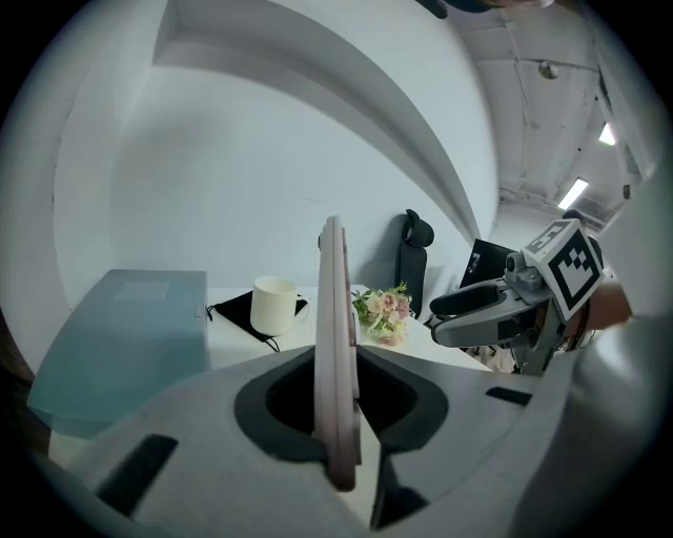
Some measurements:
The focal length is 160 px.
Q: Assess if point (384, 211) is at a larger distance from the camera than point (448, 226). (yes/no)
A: no
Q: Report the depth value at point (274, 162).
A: The depth is 37.9cm.
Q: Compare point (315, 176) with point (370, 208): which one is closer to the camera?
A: point (315, 176)
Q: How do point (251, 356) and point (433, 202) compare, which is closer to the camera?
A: Point (251, 356) is closest.
